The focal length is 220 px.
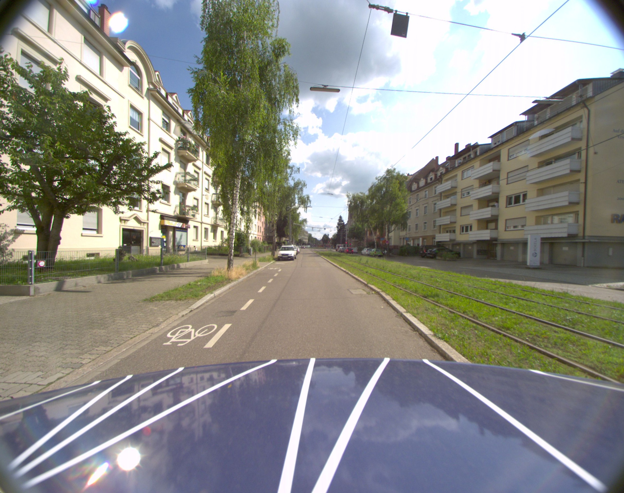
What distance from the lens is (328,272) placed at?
1289 cm

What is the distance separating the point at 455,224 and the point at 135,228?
4106 cm

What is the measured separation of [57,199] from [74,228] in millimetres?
5987

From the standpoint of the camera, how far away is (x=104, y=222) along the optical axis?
1393cm

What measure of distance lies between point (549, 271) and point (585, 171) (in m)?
9.82

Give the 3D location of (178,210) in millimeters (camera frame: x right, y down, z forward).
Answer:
(-13544, -3898, 21972)

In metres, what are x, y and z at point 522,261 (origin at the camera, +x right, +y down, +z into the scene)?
(23.26, 1.34, 24.42)

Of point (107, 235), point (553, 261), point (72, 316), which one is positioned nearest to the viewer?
point (72, 316)

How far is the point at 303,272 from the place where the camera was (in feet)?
44.6

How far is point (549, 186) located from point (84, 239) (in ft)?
126

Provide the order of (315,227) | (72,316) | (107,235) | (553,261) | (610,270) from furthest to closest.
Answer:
1. (315,227)
2. (553,261)
3. (610,270)
4. (107,235)
5. (72,316)

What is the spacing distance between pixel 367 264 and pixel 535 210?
62.0ft

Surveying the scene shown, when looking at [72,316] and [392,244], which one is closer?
[72,316]

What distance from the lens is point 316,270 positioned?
48.2ft

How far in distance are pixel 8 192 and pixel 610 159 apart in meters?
37.0

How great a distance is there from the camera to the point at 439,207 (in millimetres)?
37954

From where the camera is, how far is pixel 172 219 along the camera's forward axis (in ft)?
67.7

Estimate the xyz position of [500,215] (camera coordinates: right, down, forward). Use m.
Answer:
(23.24, -4.08, 27.13)

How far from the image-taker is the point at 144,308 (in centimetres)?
542

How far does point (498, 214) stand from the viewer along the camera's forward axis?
27.3m

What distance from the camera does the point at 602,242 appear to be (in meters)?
18.3

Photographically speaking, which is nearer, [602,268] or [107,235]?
[107,235]
